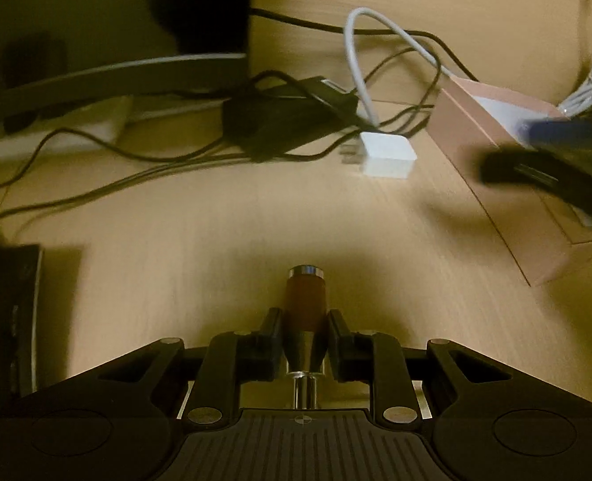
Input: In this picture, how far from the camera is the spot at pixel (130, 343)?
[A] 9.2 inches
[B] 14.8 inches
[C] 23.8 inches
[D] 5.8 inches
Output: D
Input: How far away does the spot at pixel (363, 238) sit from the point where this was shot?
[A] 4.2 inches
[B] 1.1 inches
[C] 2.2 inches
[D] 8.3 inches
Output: D
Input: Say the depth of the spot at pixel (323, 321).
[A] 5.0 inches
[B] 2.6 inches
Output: A
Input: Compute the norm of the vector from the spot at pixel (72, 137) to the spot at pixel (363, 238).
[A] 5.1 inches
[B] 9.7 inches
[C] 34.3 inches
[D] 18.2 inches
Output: B
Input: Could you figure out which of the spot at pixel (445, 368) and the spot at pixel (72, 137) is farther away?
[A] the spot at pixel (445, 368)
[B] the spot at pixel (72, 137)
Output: B
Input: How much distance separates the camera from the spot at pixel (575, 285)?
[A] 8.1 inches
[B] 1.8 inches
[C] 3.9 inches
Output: A
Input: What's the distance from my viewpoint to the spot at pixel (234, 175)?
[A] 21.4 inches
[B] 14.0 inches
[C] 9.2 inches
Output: C
